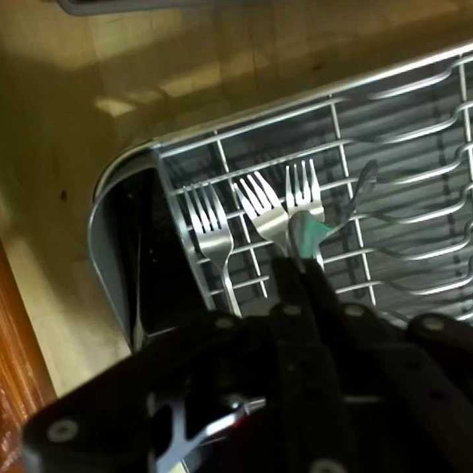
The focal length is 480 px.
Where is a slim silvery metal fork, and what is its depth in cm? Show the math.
Position in the image: (301, 198)
Edge pixels: (285, 196), (320, 190)
Span in pixels = √((320 − 285)² + (196 − 190)²) = 36 px
Physical span ≈ 2.7 cm
Depth = focal length × physical span / span in pixels = 480 × 2.7 / 36 = 36.0 cm
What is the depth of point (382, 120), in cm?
36.0
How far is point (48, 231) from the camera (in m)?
0.44
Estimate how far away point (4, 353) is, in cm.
32.5
